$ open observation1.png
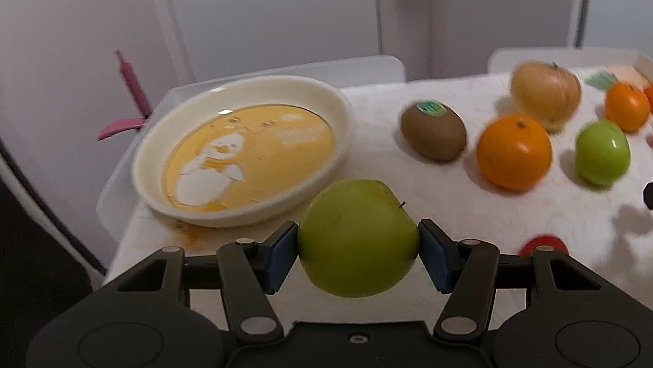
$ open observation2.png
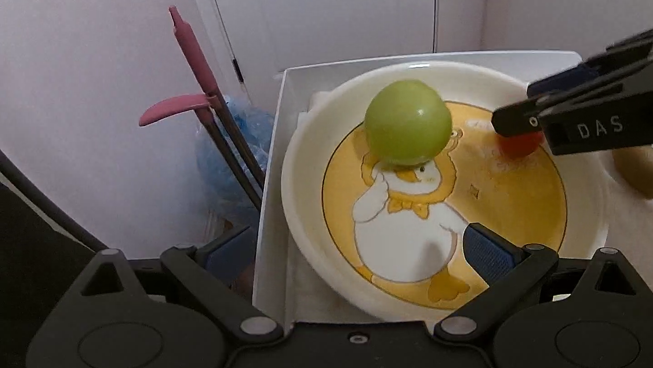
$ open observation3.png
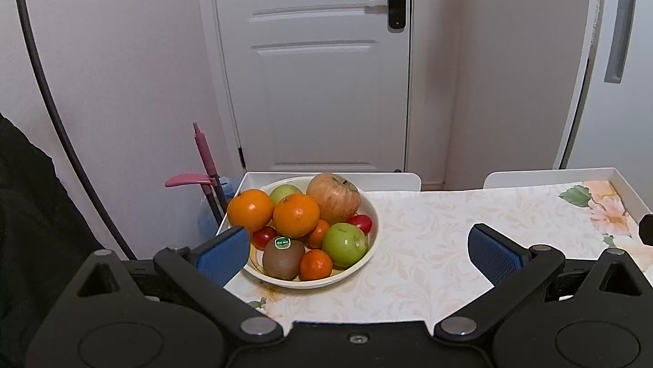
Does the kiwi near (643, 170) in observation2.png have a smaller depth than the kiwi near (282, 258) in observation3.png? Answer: Yes
